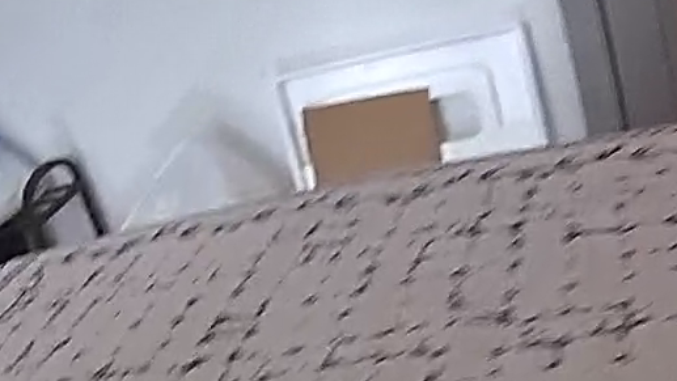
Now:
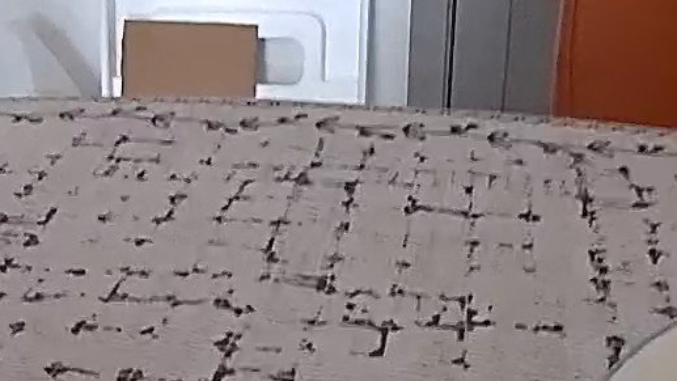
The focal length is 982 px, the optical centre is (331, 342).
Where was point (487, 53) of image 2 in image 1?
[648, 60]
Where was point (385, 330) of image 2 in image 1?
[559, 345]
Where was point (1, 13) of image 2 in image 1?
[183, 126]
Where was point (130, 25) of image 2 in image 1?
[307, 113]
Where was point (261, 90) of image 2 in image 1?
[443, 149]
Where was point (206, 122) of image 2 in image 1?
[385, 197]
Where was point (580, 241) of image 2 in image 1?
out of view
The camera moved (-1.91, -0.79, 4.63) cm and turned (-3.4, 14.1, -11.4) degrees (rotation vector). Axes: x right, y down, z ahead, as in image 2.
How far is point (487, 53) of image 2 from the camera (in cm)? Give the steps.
Match in image 1: (648, 60)
Lens distortion: too large to triangulate
Depth by eye ≈ 159.9 cm
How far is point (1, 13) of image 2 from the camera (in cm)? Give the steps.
Match in image 1: (183, 126)
Lens distortion: too large to triangulate
Depth by eye ≈ 167.9 cm
